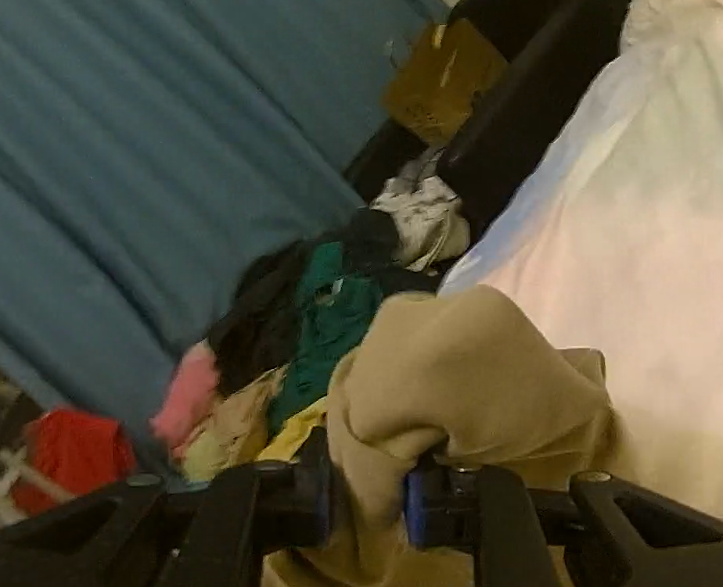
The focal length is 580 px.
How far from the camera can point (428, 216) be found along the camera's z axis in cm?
121.1

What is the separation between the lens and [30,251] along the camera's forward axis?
1301 millimetres

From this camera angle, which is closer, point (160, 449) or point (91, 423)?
point (91, 423)

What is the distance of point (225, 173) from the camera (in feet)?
4.867

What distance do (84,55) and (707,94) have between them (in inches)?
56.99

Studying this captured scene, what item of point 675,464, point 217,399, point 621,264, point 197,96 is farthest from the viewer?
point 197,96

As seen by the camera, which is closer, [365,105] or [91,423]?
[91,423]

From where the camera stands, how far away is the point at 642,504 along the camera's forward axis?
0.077 meters

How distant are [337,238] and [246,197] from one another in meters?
0.404

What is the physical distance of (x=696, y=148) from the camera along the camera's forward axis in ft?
1.289

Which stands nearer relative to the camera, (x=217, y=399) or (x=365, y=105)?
(x=217, y=399)

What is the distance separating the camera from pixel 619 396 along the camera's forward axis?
13.60 inches

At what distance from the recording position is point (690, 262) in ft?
1.150

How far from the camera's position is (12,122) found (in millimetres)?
1267

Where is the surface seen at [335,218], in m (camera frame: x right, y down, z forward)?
(-0.072, -0.207, 1.590)

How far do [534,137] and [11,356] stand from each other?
4.252 ft

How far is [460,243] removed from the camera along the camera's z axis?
45.24 inches

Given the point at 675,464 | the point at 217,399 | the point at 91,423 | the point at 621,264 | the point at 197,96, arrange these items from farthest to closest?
the point at 197,96 → the point at 217,399 → the point at 91,423 → the point at 621,264 → the point at 675,464

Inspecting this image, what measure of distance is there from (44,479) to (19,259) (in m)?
0.557

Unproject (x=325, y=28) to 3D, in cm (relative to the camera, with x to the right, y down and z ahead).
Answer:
(-10.5, -76.4, 155.3)

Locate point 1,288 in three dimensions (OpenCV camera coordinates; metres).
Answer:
(-0.908, -0.015, 1.270)

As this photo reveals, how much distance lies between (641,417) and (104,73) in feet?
4.867

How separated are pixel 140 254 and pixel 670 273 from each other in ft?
4.316
